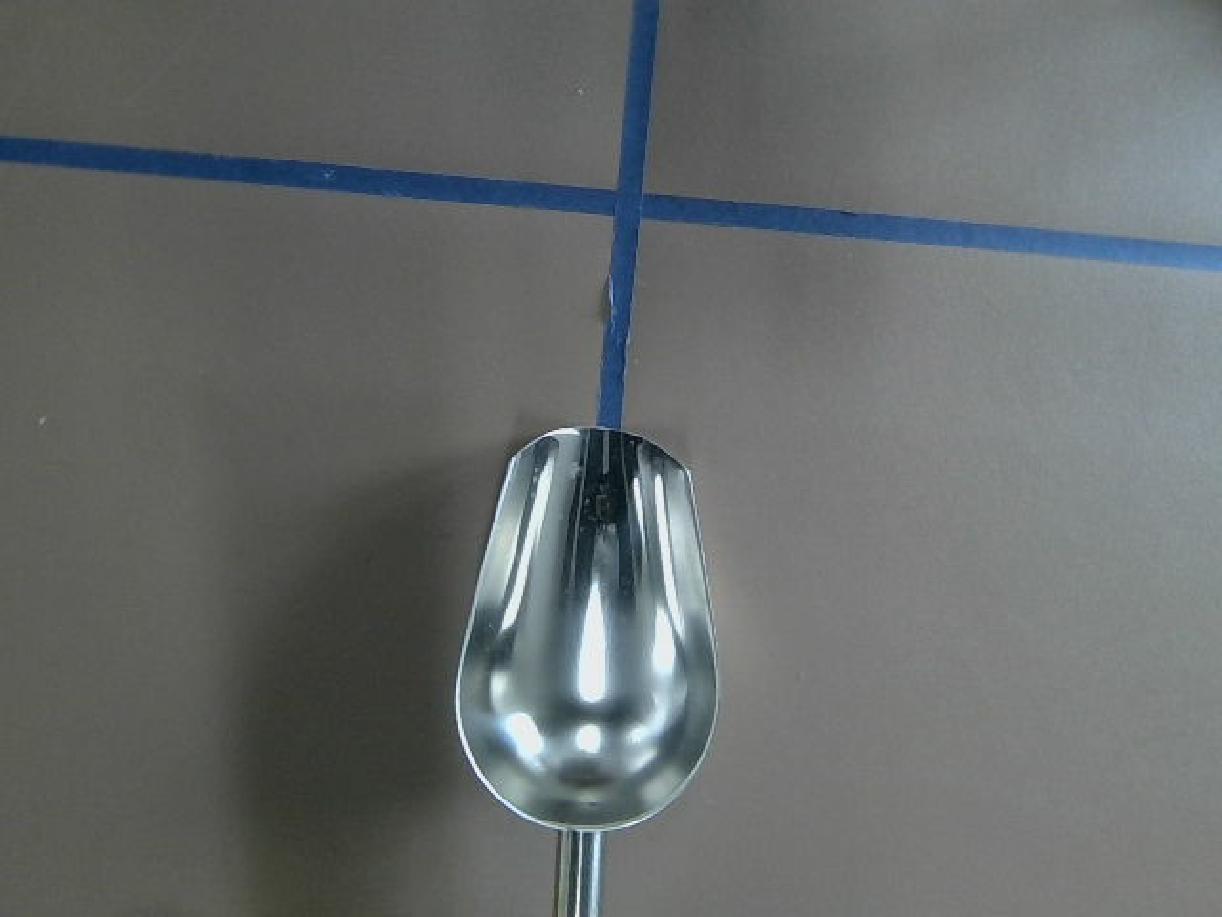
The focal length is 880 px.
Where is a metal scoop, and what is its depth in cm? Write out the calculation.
Location: (587, 673)
Opposite edges: (463, 649), (716, 695)
Span in the image = √((716 - 463)² + (695 - 649)²) = 257 px
True span ≈ 9.8 cm
Distance = focal length · true span / span in the image = 880 · 9.8 / 257 = 33.6 cm
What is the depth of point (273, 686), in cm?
36.1
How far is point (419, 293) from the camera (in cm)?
35.0
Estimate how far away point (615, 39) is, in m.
0.345
